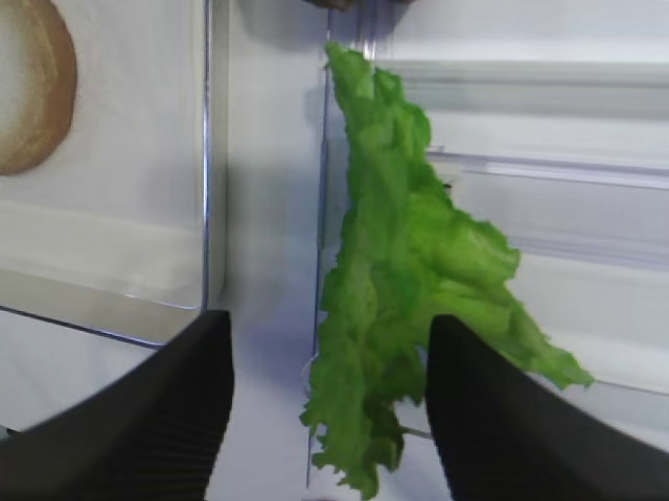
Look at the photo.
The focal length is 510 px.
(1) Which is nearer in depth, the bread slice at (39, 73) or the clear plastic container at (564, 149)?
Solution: That's the clear plastic container.
